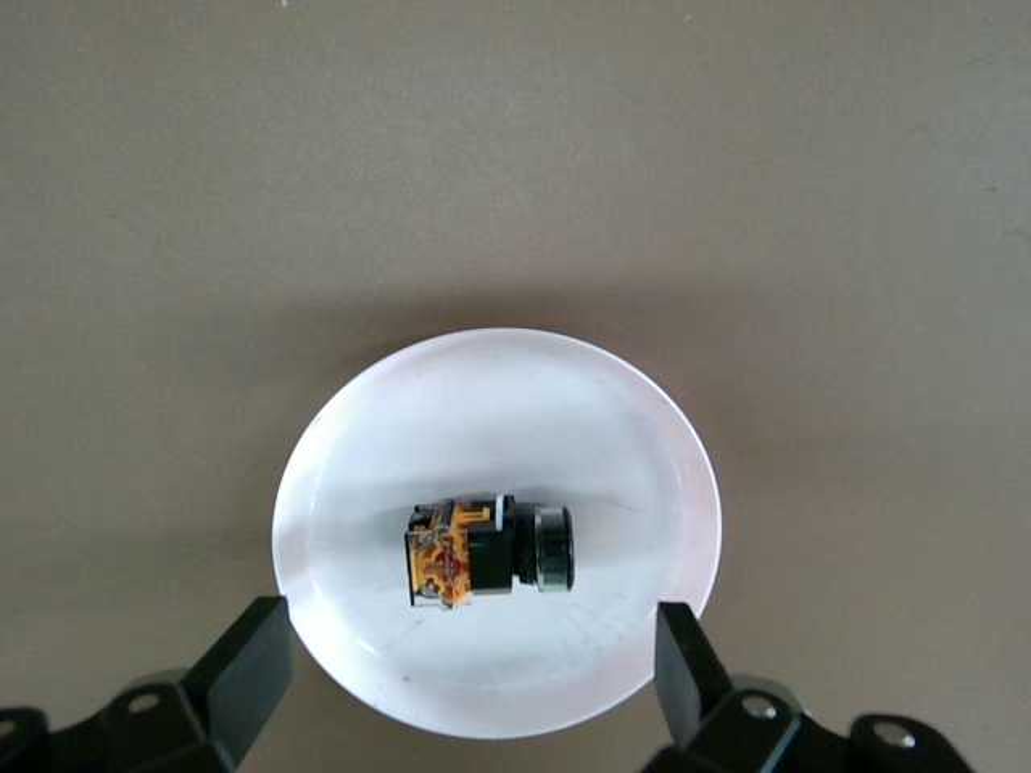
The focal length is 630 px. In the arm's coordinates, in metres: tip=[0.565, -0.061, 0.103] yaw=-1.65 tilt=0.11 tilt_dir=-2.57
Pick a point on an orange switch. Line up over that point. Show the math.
Orange switch: pixel (484, 549)
Going straight down, the gripper lands at: (475, 480)
Offset right in the image ≈ 0.003 m
Offset up in the image ≈ -0.019 m
Image right, in the arm's axes = (cos(yaw), sin(yaw)) = (cos(-1.65), sin(-1.65)) = (-0.079, -0.997)
Image up, in the arm's axes = (-sin(yaw), cos(yaw)) = (0.997, -0.079)
Move = offset right × image right + offset up × image up = 0.003 × (-0.079, -0.997) + (-0.019) × (0.997, -0.079) = (-0.019, -0.001) m
New position = tip + move = (0.565, -0.061) + (-0.019, -0.001) = (0.546, -0.062) m
Length of the move = √((-0.019)² + (-0.001)²) = 0.019 m
Already lined up (within 0.02 m)? 0.019 < 0.02, so yes
